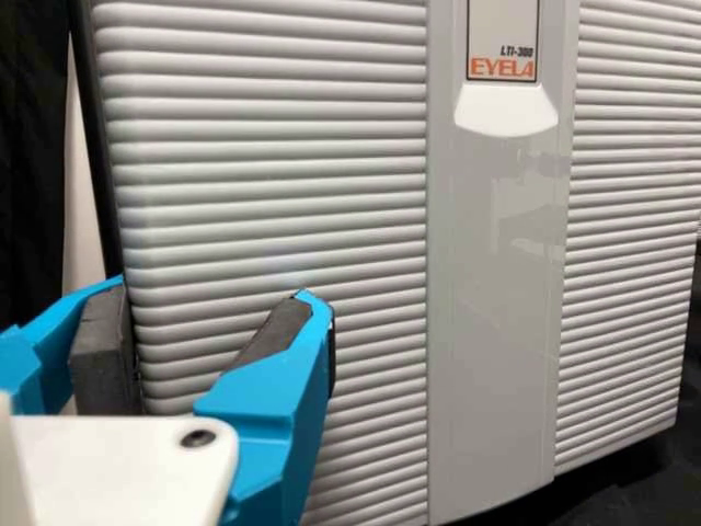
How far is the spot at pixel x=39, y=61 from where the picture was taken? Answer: 0.76 metres
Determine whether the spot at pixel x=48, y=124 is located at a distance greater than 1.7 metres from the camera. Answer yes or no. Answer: no
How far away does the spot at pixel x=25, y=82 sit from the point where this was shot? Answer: 0.75 metres
